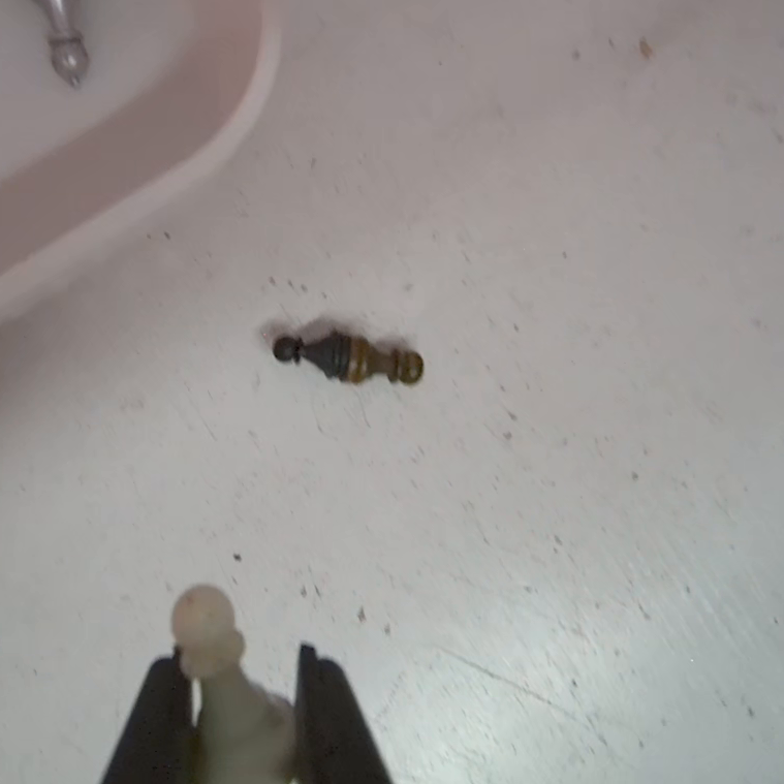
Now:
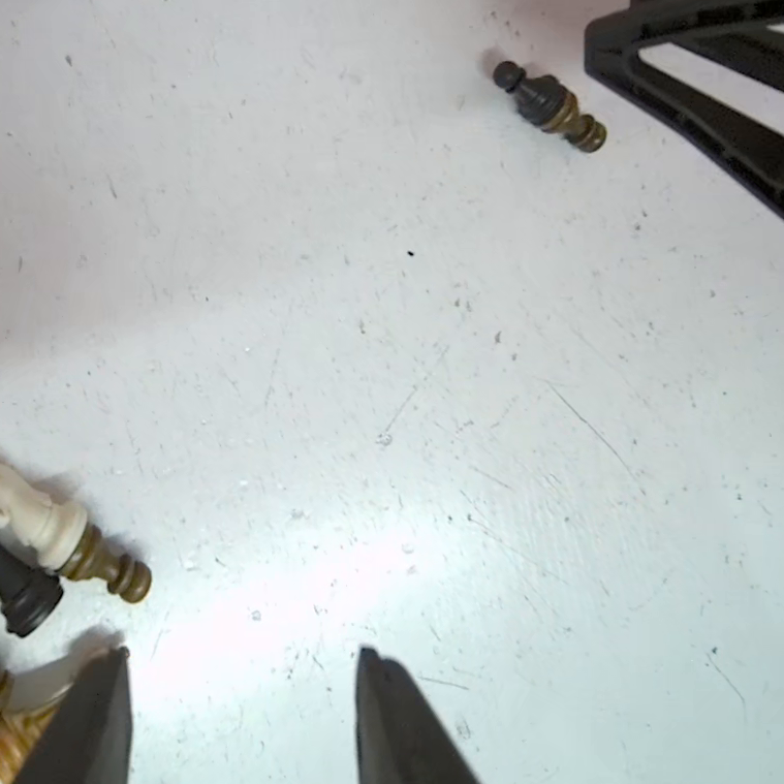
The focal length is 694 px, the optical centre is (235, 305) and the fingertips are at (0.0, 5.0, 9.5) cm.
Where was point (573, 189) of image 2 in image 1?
[413, 423]
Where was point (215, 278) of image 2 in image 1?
[39, 648]
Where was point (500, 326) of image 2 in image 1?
[361, 602]
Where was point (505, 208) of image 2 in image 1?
[335, 473]
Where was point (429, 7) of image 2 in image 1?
[199, 303]
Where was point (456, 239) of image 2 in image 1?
[285, 524]
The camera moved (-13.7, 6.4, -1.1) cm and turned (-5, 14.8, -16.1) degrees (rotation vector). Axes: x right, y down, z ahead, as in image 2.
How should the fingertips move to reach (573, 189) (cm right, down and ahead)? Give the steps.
Same point in image 1: (413, 423)
Lens distortion: small
Without the rotation = (413, 423) rotated by (5, -14.8, 16.1) degrees = (202, 378)
Disparity in x = 202 - 573 = -371 px
Pixels from centre = 202 - 235 = -33 px
Depth = (focal length * move right - pixels from centre * move ahead) / disparity = (694 * (-13.7) - (-33) * (-1.1)) / (-371) = (-9507.8 - 36.3) / (-371) = -9544.1 / (-371) = 25.7 cm
Right of the camera ≈ 12.5 cm
Down from the camera ≈ -4.0 cm
From the fingertips = (right, down, depth) - fingertips = (12.5, -4.0, 25.7) - (0.0, 5.0, 9.5) = (12.5, -9.0, 16.2) cm
Would the fingertips close on that exact spot? no
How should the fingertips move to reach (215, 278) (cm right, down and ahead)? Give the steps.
Same point in image 1: (39, 648)
Lens distortion: small
Without the rotation = (39, 648) rotated by (5, -14.8, 16.1) degrees = (-253, 516)
Disparity in x = -253 - 215 = -468 px
Pixels from centre = -253 - 235 = -488 px
Depth = (focal length * move right - pixels from centre * move ahead) / disparity = (694 * (-13.7) - (-488) * (-1.1)) / (-468) = (-9507.8 - 536.8) / (-468) = -10044.6 / (-468) = 21.5 cm
Right of the camera = (x - centre x) * depth / focal length = (215 - 235) * 21.5 / 694 = -0.6 cm
Down from the camera = (y - centre y) * depth / focal length = (278 - 305) * 21.5 / 694 = -0.8 cm
From the fingertips = (right, down, depth) - fingertips = (-0.6, -0.8, 21.5) - (0.0, 5.0, 9.5) = (-0.6, -5.8, 12.0) cm
Would the fingertips close on that exact spot? no
